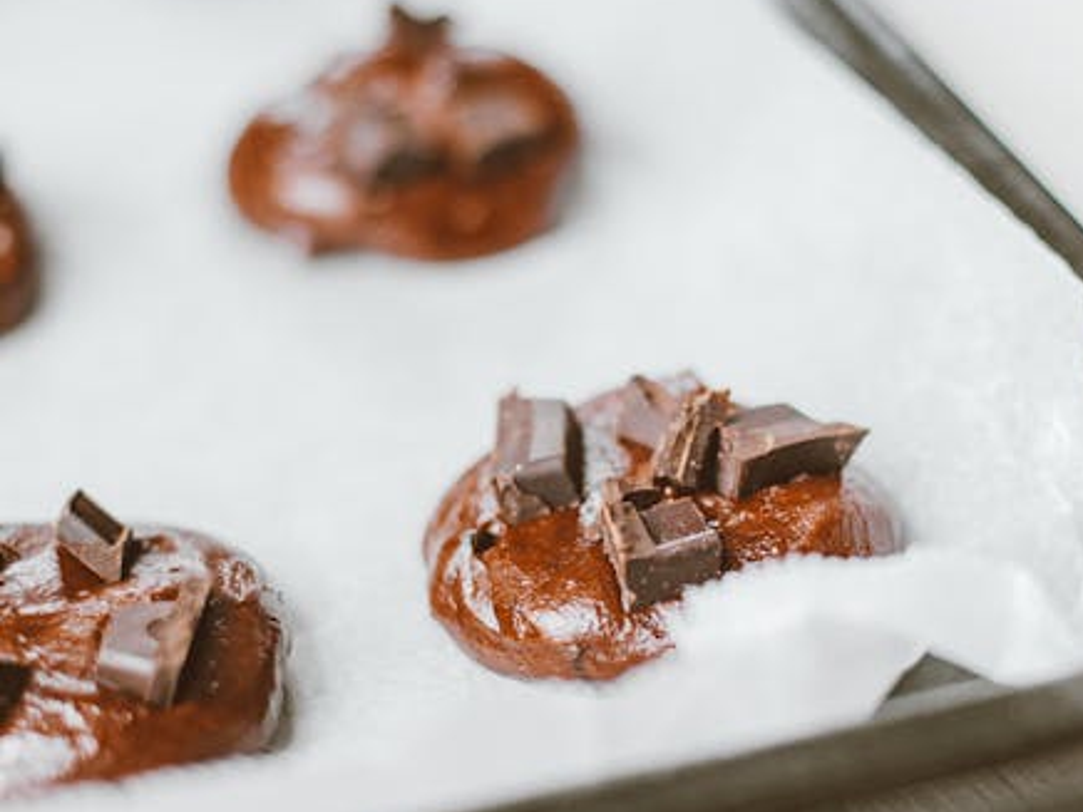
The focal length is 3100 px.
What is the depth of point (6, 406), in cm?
44.5
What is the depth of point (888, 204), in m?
0.44
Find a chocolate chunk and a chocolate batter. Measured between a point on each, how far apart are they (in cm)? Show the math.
Chocolate chunk: pixel (778, 448), depth ≈ 39.0 cm
Chocolate batter: pixel (572, 564), depth ≈ 39.1 cm
Offset across the image ≈ 3.0 cm
Depth offset = 39.1 − 39.0 = 0.1 cm
Total distance = √(offset across the image² + depth offset²) = √(3.0² + 0.1²) = 3.0 cm
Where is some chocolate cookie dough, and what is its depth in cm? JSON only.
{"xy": [632, 520], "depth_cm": 38.2}
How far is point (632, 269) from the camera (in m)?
0.46
